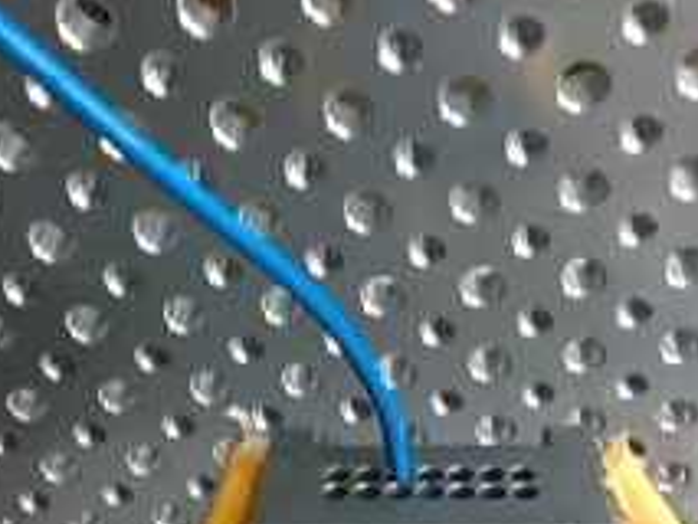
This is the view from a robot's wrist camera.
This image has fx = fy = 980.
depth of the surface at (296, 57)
About 17.2 cm
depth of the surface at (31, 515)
About 24.2 cm
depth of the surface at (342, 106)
About 17.7 cm
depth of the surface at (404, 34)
About 16.9 cm
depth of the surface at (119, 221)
About 19.1 cm
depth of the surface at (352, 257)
About 19.4 cm
